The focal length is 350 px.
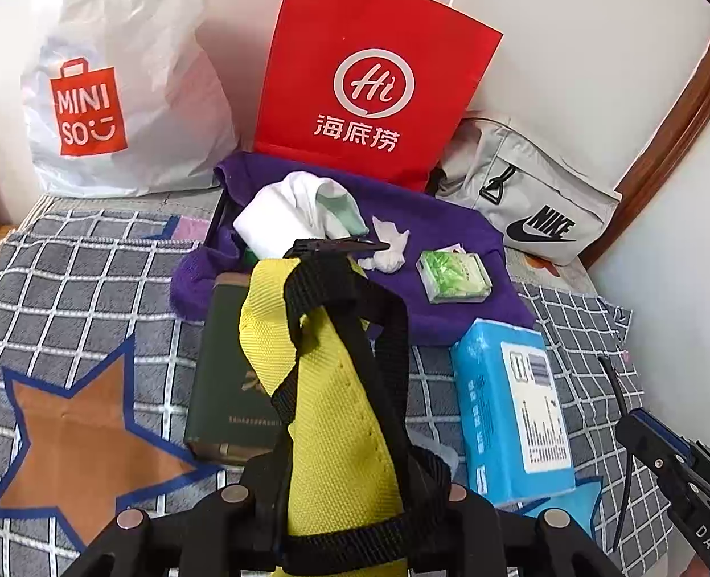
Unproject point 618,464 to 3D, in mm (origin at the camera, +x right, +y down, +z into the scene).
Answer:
(351, 211, 317)

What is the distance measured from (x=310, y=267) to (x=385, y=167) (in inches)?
14.11

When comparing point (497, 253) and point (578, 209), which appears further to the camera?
point (578, 209)

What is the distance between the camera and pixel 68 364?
0.661 ft

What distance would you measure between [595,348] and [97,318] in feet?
2.057

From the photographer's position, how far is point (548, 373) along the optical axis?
282 millimetres

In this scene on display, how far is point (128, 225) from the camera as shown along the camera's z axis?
0.303m

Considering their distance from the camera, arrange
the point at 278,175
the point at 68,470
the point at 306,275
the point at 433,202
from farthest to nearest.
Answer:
the point at 433,202 > the point at 278,175 > the point at 68,470 > the point at 306,275

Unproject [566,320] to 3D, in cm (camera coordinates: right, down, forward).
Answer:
(32.0, 3.7, 45.9)

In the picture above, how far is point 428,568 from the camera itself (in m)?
0.059

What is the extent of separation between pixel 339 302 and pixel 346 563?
64mm

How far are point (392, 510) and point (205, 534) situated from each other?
0.042m

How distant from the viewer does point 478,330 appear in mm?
289

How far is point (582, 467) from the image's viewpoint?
286 mm

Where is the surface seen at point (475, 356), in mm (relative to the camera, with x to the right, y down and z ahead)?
(104, 56, 287)

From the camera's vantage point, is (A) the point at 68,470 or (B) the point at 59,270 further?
(B) the point at 59,270

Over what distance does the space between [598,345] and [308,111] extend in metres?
0.522

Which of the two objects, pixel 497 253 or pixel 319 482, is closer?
pixel 319 482

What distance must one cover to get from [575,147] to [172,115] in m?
0.645

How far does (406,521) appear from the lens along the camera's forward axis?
0.062m

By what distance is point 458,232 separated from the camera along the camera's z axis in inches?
17.70

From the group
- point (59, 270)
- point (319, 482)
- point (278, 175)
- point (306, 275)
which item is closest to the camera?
point (319, 482)

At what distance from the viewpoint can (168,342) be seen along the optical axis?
0.244m
